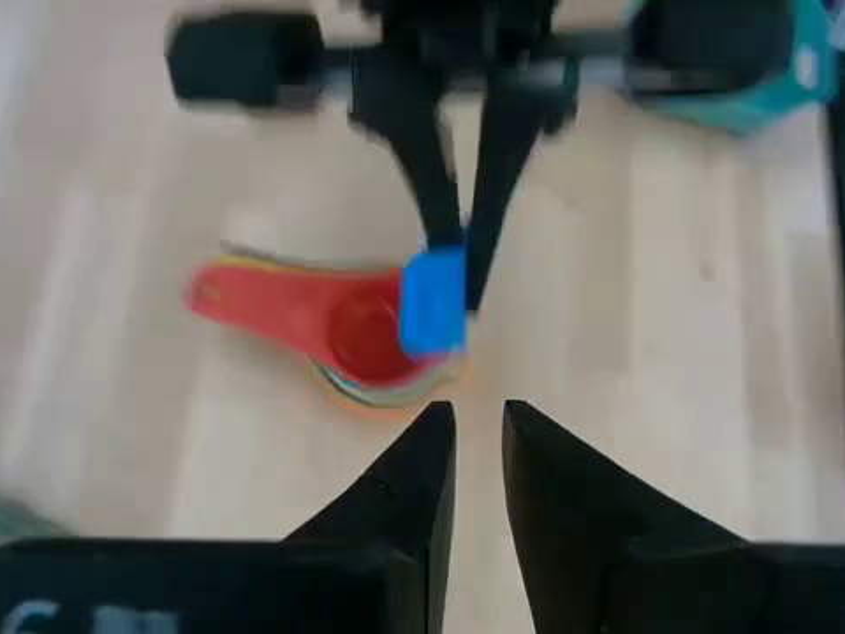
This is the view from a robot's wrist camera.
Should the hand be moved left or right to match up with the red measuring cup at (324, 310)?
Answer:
Left, I think.
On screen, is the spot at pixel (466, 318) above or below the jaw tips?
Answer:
In the picture, the spot at pixel (466, 318) is above the jaw tips.
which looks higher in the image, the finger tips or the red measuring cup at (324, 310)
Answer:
The red measuring cup at (324, 310) is higher in the image.
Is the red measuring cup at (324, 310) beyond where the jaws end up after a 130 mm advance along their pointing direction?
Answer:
Yes.
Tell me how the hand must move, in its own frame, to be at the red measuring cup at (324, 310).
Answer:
Move the gripper 62 mm left, 40 mm down and 185 mm forward.
